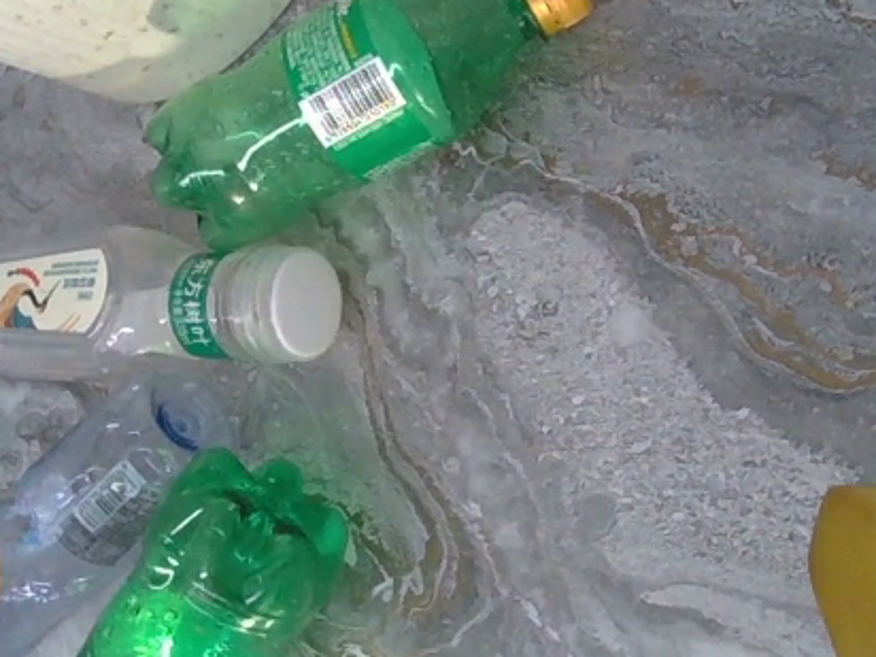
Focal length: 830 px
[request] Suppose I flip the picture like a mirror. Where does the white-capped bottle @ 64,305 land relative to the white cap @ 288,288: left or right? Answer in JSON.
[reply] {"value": "right"}
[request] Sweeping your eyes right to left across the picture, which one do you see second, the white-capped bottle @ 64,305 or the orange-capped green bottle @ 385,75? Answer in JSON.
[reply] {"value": "the white-capped bottle"}
